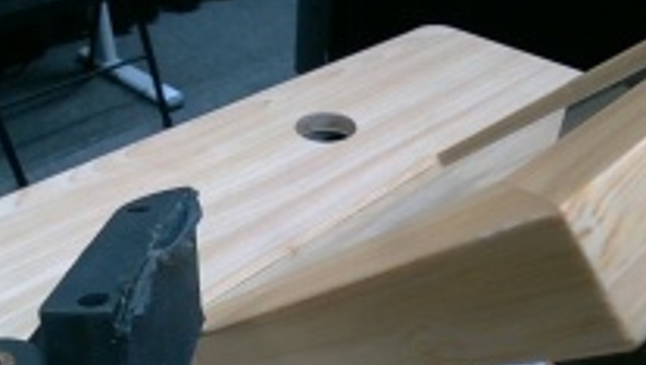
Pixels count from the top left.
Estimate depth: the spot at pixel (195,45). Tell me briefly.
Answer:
8.3 feet from the camera.
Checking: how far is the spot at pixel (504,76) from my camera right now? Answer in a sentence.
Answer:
It's 2.1 feet away.
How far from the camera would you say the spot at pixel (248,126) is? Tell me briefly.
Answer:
Close to 1.8 feet.
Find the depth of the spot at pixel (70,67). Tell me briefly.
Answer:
Roughly 7.6 feet from the viewpoint.
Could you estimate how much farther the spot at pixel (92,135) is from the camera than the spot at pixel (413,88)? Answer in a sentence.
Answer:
That's about 4.3 feet.
